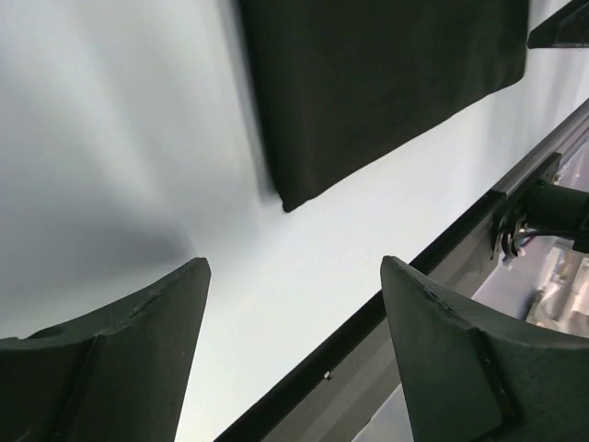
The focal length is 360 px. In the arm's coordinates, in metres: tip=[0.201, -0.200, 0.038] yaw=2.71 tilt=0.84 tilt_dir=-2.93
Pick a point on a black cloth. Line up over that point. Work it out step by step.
Black cloth: at (354, 77)
Where the gripper would land: (245, 236)
Gap right in the picture ≈ 0.060 m
Gap up in the picture ≈ 0.068 m
Picture right, in the arm's axes = (cos(yaw), sin(yaw)) = (cos(2.71), sin(2.71)) = (-0.908, 0.418)
Picture up, in the arm's axes = (-sin(yaw), cos(yaw)) = (-0.418, -0.908)
Move = gap right * picture right + gap up * picture up = 0.060 * (-0.908, 0.418) + 0.068 * (-0.418, -0.908) = (-0.083, -0.037) m
Target = tip + move = (0.201, -0.200) + (-0.083, -0.037) = (0.118, -0.237) m
Length of the move = sqrt((-0.083)^2 + (-0.037)^2) = 0.091 m
Already lined up (within 0.02 m)? 0.091 >= 0.02, so no
